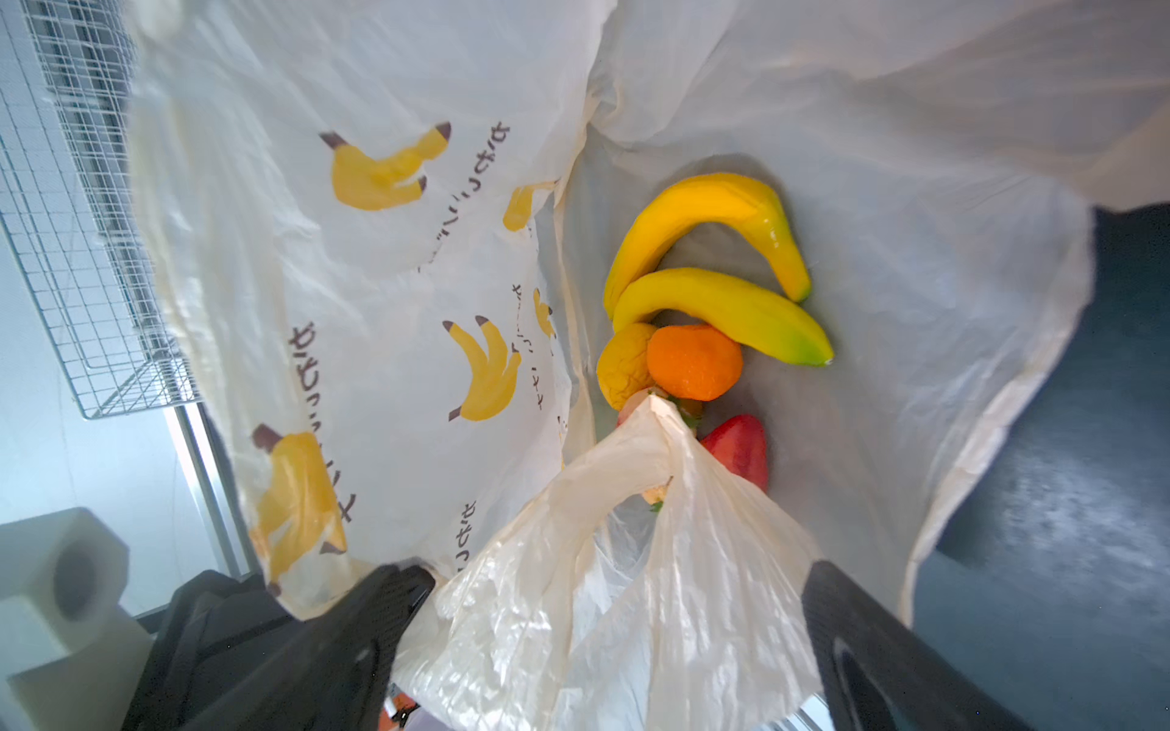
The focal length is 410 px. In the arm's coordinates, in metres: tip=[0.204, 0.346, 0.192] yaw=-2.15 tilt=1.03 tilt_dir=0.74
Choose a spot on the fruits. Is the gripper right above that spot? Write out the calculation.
Fruits: at (715, 304)
Where the gripper would land: (925, 425)
Error right in the image ~ -0.105 m
Error up in the image ~ 0.041 m
Image right, in the arm's axes = (cos(yaw), sin(yaw)) = (cos(-2.15), sin(-2.15)) = (-0.547, -0.837)
Image up, in the arm's axes = (-sin(yaw), cos(yaw)) = (0.837, -0.547)
Move = error right * image right + error up * image up = -0.105 * (-0.547, -0.837) + 0.041 * (0.837, -0.547) = (0.092, 0.065) m
Target = tip + move = (0.204, 0.346) + (0.092, 0.065) = (0.296, 0.411) m
Length of the move = sqrt(0.092**2 + 0.065**2) = 0.113 m
Lined up (within 0.02 m)? 0.113 >= 0.02, so no
